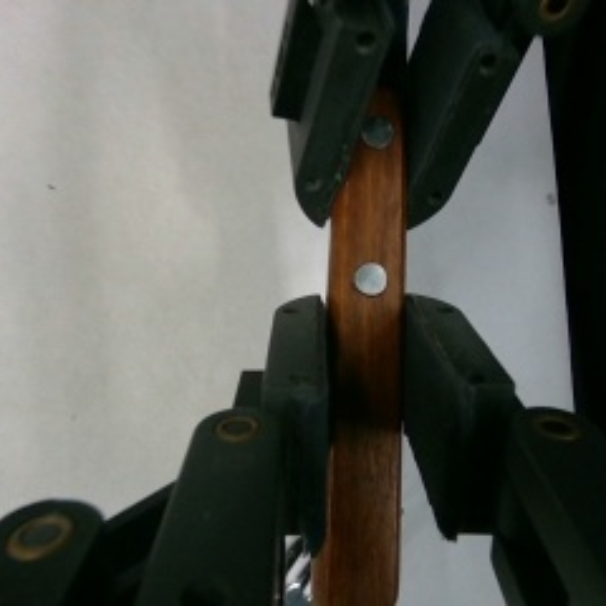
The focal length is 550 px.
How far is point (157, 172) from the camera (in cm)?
15.7
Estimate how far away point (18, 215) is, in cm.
15.7
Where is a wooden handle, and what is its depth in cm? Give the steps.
Position in the image: (357, 564)
Opposite edges: (335, 347), (400, 350)
Span in the image = sqrt((400 - 335)**2 + (350 - 347)**2) = 65 px
True span ~ 1.1 cm
Depth = focal length * true span / span in the image = 550 * 1.1 / 65 = 9.3 cm
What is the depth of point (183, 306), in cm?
15.7
